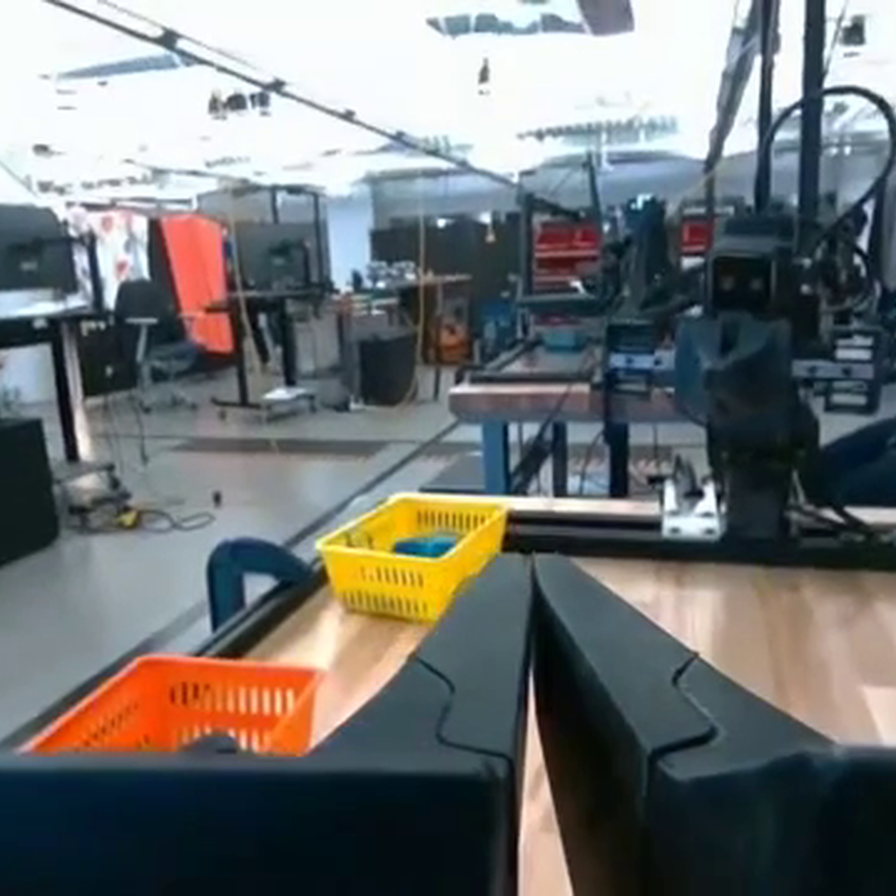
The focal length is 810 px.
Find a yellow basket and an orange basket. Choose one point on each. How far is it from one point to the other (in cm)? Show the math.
Yellow basket: pixel (396, 586), depth ≈ 61.2 cm
Orange basket: pixel (182, 698), depth ≈ 44.5 cm
Gap across the image ≈ 11.1 cm
Depth gap = 61.2 - 44.5 = 16.7 cm
Distance = √(gap across the image² + depth gap²) = √(11.1² + 16.7²) = 20.1 cm
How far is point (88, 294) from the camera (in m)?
4.62
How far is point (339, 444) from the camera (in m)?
5.19
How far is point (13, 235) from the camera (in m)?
4.12
